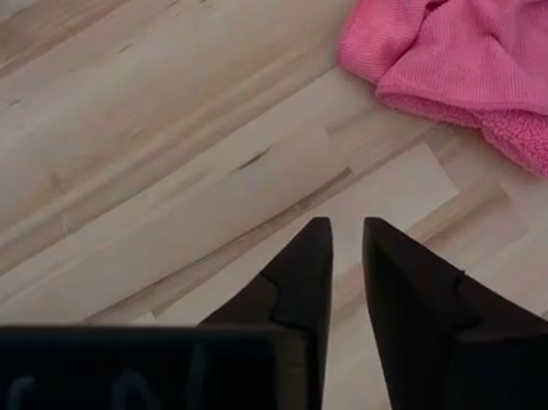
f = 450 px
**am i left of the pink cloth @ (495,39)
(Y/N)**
Y

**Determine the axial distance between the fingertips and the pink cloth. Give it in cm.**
18.7

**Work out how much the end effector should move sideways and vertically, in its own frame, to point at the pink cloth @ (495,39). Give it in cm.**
right: 10.5 and up: 3.4

